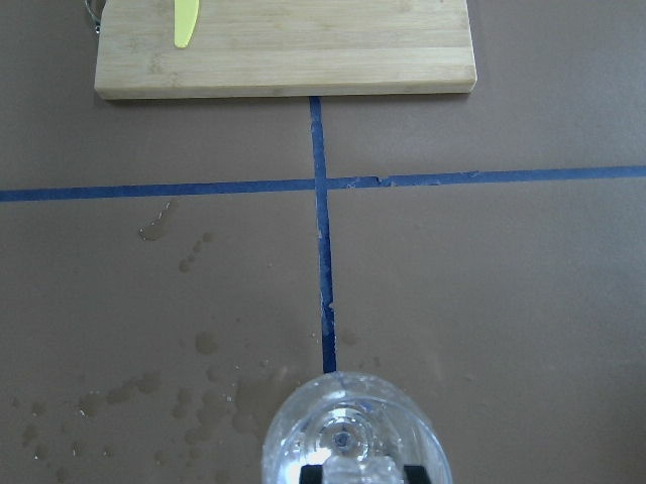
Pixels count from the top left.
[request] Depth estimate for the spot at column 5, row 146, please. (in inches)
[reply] ~15.6 inches
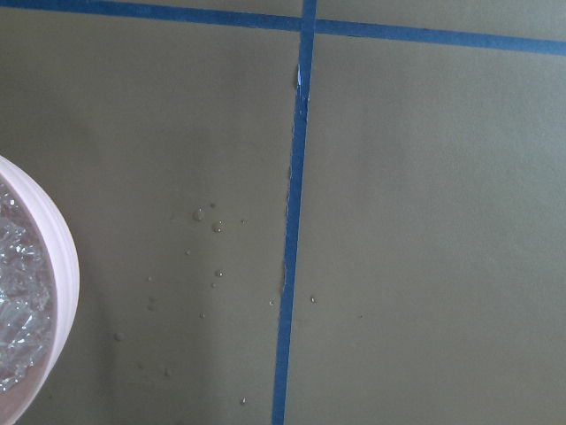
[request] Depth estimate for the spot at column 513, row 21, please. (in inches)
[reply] ~12.2 inches
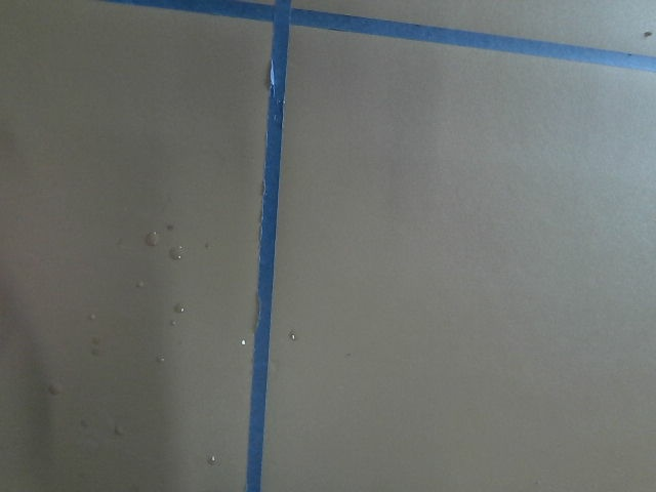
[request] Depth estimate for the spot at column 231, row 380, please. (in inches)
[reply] ~12.5 inches
